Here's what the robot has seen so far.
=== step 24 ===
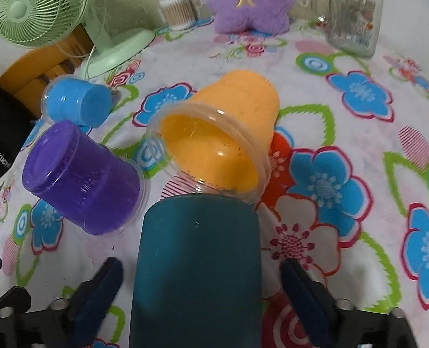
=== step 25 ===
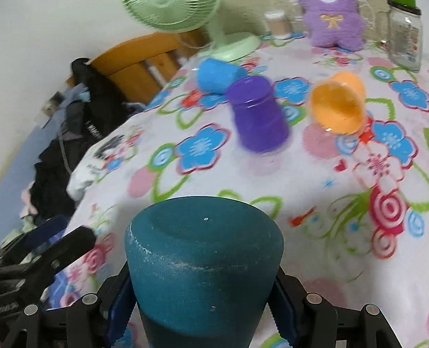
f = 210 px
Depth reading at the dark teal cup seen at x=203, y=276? around 6.3 centimetres
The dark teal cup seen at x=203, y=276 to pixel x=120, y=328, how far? around 4.4 centimetres
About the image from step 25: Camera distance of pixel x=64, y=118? around 100.9 centimetres
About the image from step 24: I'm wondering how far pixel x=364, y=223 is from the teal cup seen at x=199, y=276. around 12.1 centimetres
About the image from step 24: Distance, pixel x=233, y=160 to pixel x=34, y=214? around 24.2 centimetres
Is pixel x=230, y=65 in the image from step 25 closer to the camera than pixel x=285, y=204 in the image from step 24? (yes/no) no
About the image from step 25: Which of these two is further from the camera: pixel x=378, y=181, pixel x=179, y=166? pixel x=179, y=166
